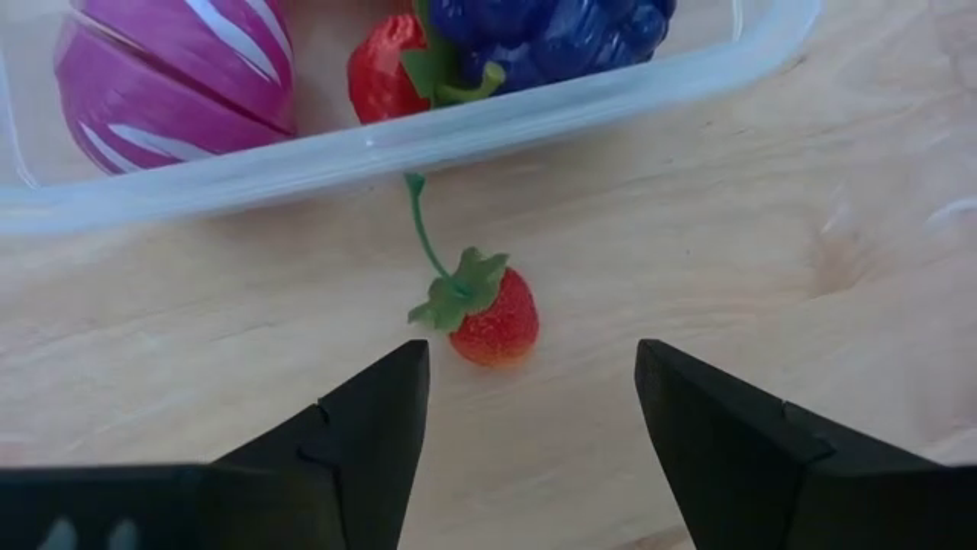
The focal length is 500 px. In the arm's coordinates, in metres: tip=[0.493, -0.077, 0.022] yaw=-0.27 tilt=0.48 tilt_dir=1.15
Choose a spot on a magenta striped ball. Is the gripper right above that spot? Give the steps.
Magenta striped ball: pixel (176, 74)
Where the gripper would land: (523, 361)
Error right in the image ≈ -0.072 m
Error up in the image ≈ 0.056 m
Image right, in the arm's axes = (cos(yaw), sin(yaw)) = (cos(-0.27), sin(-0.27)) = (0.964, -0.267)
Image up, in the arm's axes = (-sin(yaw), cos(yaw)) = (0.267, 0.964)
Move = error right * image right + error up * image up = -0.072 * (0.964, -0.267) + 0.056 * (0.267, 0.964) = (-0.054, 0.073) m
Target = tip + move = (0.493, -0.077) + (-0.054, 0.073) = (0.439, -0.004) m
Length of the move = sqrt((-0.054)^2 + 0.073^2) = 0.091 m
Lined up (within 0.02 m)? 0.091 >= 0.02, so no
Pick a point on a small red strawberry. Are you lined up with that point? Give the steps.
Small red strawberry: pixel (492, 315)
Where the gripper would land: (523, 361)
Error right in the image ≈ -0.008 m
Error up in the image ≈ 0.011 m
Image right, in the arm's axes = (cos(yaw), sin(yaw)) = (cos(-0.27), sin(-0.27)) = (0.964, -0.267)
Image up, in the arm's axes = (-sin(yaw), cos(yaw)) = (0.267, 0.964)
Move = error right * image right + error up * image up = -0.008 * (0.964, -0.267) + 0.011 * (0.267, 0.964) = (-0.005, 0.013) m
Target = tip + move = (0.493, -0.077) + (-0.005, 0.013) = (0.488, -0.064) m
Length of the move = sqrt((-0.005)^2 + 0.013^2) = 0.014 m
Lined up (within 0.02 m)? 0.014 < 0.02, so yes
